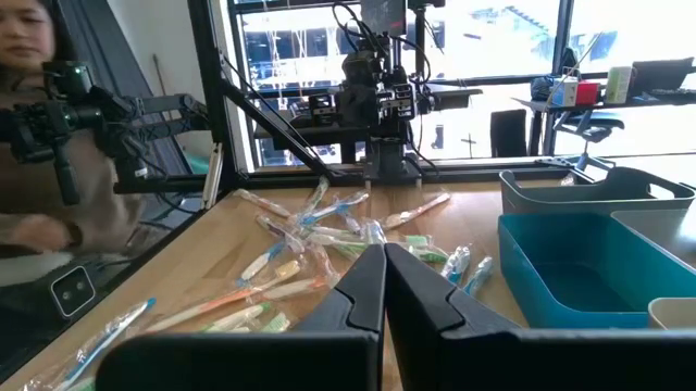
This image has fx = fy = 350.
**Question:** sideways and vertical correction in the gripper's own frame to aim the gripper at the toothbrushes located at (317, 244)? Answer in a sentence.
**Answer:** It's 2.5 in left and 7.2 in down in the gripper's frame.

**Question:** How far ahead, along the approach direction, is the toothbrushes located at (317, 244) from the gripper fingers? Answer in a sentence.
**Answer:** The gripper's remaining advance to be level with the toothbrushes located at (317, 244) is 13.4 in.

